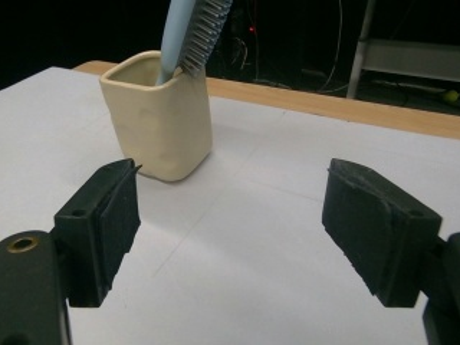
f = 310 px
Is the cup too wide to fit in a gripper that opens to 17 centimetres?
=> Nope.
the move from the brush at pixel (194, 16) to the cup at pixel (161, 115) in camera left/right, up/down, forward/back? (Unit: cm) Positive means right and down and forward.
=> (-3.0, 6.9, 3.4)
